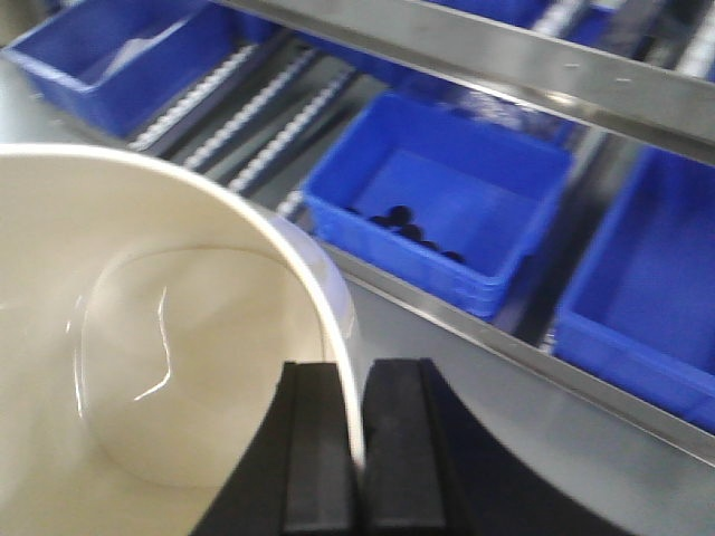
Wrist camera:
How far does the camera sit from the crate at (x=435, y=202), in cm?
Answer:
118.6 centimeters
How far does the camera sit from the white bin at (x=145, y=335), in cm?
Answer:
20.7 centimeters
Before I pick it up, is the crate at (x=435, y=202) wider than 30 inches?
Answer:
No
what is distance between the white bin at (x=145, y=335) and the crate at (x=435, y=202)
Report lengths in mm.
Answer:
1017 millimeters
